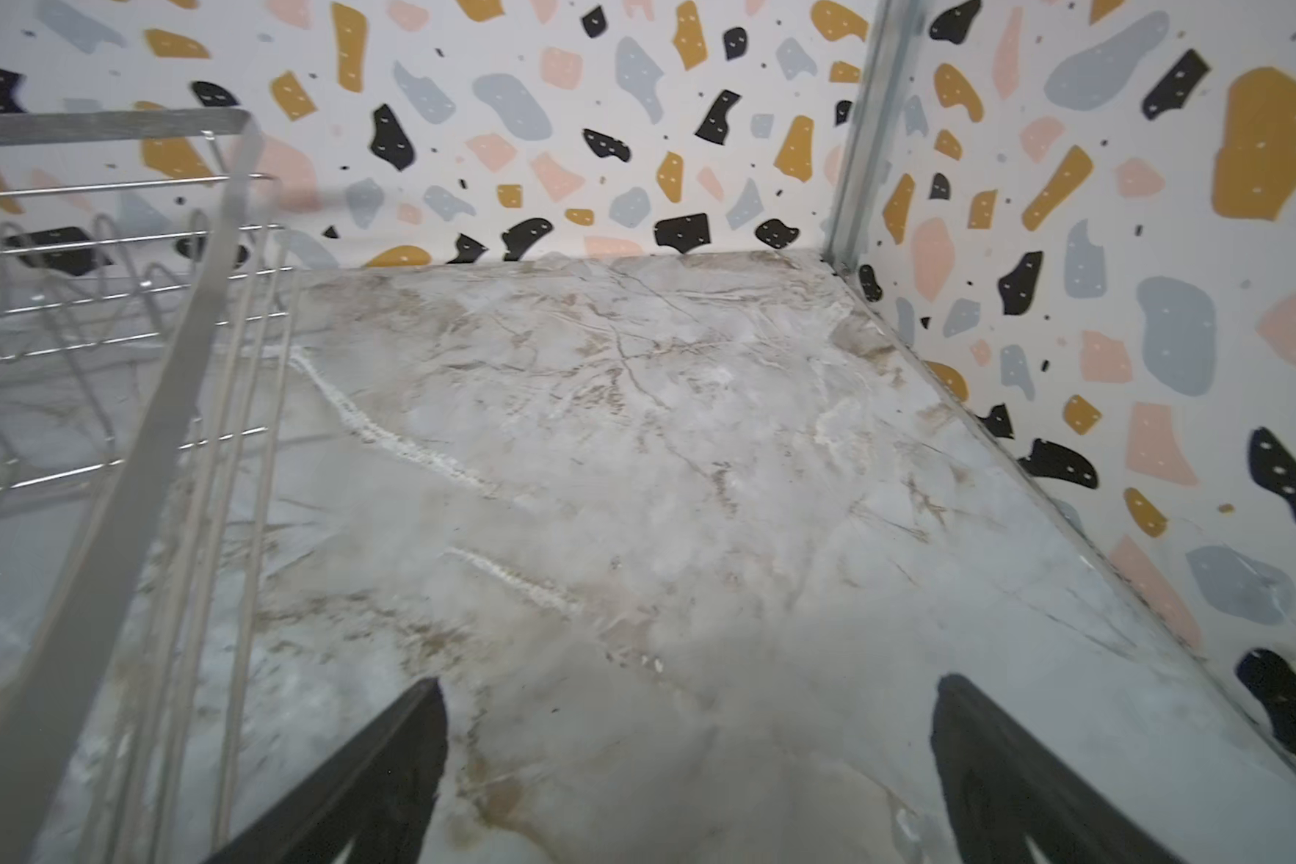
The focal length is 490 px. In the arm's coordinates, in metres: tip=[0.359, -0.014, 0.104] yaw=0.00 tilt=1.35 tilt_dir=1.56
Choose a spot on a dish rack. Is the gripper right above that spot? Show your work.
Dish rack: at (107, 627)
Where the gripper would land: (668, 840)
Gap right in the image ≈ -0.106 m
Gap up in the image ≈ 0.006 m
Image right, in the arm's axes = (cos(yaw), sin(yaw)) = (cos(0.00), sin(0.00)) = (1.000, 0.000)
Image up, in the arm's axes = (-sin(yaw), cos(yaw)) = (0.000, 1.000)
Move = gap right × image right + gap up × image up = -0.106 × (1.000, 0.000) + 0.006 × (0.000, 1.000) = (-0.106, 0.006) m
Target = tip + move = (0.359, -0.014) + (-0.106, 0.006) = (0.253, -0.008) m
Distance to move = √((-0.106)² + 0.006²) = 0.106 m
Lined up (within 0.02 m)? 0.106 ≥ 0.02, so no
